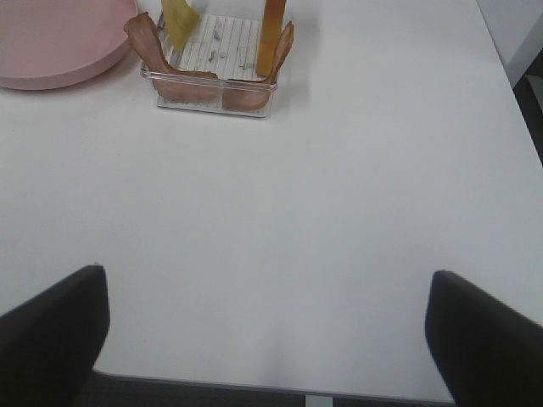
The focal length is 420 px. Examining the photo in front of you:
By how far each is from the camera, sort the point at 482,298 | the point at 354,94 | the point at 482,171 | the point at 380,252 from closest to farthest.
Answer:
1. the point at 482,298
2. the point at 380,252
3. the point at 482,171
4. the point at 354,94

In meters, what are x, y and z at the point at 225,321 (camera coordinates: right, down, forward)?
(-0.035, 0.101, 0.321)

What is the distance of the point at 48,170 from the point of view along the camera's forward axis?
0.385 metres

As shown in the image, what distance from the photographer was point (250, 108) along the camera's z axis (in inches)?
17.26

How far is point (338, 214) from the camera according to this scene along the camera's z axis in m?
0.384

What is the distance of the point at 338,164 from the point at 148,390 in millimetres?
254

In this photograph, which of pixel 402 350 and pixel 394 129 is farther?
pixel 394 129

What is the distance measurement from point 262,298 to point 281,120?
194 millimetres

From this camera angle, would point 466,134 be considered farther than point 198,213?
Yes

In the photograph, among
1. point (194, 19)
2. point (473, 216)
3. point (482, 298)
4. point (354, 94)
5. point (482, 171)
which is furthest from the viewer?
point (194, 19)

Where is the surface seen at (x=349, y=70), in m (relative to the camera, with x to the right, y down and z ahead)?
(0.092, -0.137, 0.497)

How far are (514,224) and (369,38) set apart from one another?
0.280 m

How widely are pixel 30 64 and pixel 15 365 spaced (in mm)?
461

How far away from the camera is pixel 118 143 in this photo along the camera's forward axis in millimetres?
409

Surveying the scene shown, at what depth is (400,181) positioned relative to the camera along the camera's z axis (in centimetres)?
41.2

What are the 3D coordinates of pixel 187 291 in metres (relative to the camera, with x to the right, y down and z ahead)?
(-0.065, 0.081, 0.332)

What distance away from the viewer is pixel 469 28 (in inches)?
22.24

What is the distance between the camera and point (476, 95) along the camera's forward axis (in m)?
0.491

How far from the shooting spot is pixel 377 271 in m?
0.355

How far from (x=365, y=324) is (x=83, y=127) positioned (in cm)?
31.6

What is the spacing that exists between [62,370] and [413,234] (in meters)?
0.332

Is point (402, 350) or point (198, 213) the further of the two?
point (198, 213)

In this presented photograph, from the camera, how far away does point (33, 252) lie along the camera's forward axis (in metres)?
0.340
